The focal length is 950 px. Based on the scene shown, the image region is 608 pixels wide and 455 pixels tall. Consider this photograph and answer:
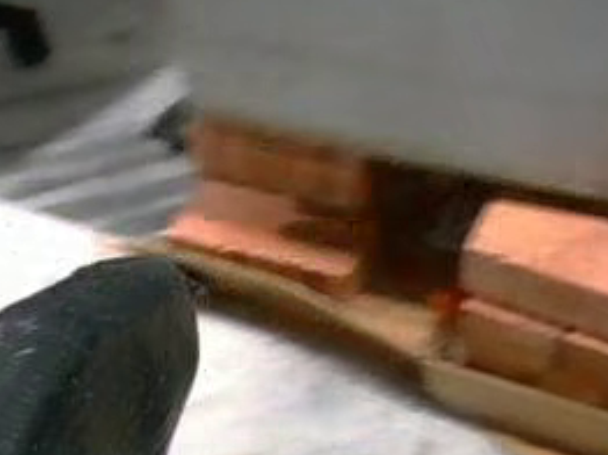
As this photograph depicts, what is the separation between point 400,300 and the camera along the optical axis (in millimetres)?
996

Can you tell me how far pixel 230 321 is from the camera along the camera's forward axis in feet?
3.287

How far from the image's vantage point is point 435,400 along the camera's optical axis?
917mm

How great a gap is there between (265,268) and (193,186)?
214 mm

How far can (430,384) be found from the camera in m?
0.901

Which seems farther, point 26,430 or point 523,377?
point 523,377

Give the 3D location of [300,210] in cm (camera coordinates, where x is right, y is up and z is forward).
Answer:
(-0.3, 1.8, 102.2)

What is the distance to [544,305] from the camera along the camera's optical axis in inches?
31.74

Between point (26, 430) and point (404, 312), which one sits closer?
point (26, 430)

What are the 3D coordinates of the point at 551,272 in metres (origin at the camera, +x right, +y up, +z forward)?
(0.209, -0.039, 0.787)

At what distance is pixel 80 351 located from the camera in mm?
76

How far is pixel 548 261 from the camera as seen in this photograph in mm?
795

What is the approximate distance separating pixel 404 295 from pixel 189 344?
2.973 ft

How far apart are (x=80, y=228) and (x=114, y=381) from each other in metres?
1.073

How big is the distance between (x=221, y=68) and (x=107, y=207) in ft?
1.126

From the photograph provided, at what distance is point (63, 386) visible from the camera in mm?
72

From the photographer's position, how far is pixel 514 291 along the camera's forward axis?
2.671 ft

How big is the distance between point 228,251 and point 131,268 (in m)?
0.899

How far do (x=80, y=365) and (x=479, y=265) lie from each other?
29.96 inches

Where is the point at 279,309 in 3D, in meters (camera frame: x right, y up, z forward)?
(-0.024, -0.086, 0.995)
